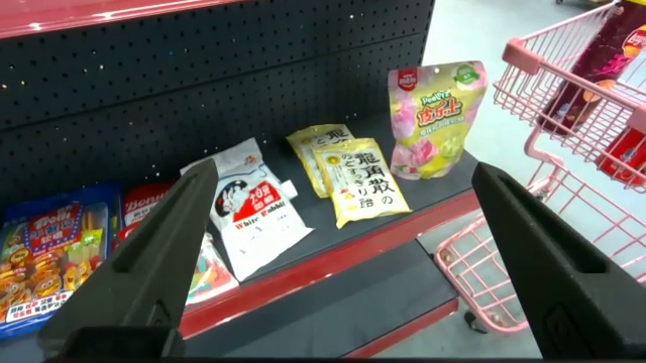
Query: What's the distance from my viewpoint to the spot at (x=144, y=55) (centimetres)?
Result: 48.7 cm
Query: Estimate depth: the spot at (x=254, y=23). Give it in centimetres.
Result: 52.8 cm
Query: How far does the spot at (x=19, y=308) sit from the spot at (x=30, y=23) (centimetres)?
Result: 41.9 cm
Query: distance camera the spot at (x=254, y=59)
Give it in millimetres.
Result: 565 mm
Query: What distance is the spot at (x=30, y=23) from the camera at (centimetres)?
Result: 17.5 cm
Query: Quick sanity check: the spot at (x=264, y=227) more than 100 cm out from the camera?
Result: No
